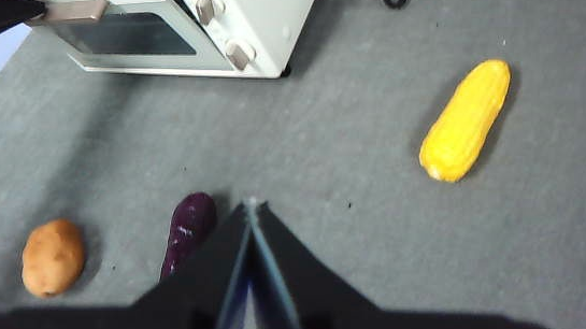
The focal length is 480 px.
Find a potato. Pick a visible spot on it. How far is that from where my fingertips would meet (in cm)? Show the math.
Where the fingertips would meet: at (255, 213), depth: about 13.4 cm
Potato: at (55, 249), depth: about 53.3 cm
Forward = object depth - fingertip depth = 53.3 - 13.4 = 39.9 cm
Right of the fingertips: about -21.9 cm
Down from the fingertips: about 11.7 cm
Straight-line distance = sqrt(forward^2 + right^2 + down^2) = sqrt(39.9^2 + (-21.9)^2 + 11.7^2) = 47.0 cm
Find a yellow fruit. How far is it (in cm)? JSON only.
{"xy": [452, 147], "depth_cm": 41.7}
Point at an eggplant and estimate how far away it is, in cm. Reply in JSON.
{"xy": [194, 220], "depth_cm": 49.1}
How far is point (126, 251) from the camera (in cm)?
55.5
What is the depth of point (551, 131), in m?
0.427
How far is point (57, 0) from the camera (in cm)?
56.4
